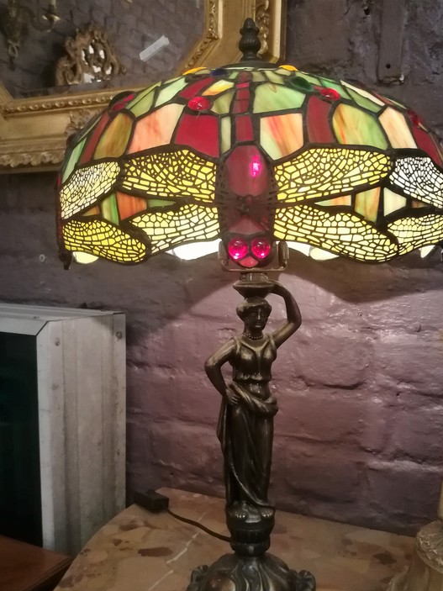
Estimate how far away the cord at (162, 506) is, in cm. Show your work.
Edge pixels: (134, 492), (230, 540)
Physical span ~ 16.7 cm
Span in pixels = sqrt((230 - 134)**2 + (540 - 492)**2) = 107 px
Focal length ~ 500 px
Depth = focal length * physical span / span in pixels = 500 * 16.7 / 107 = 78.0 cm
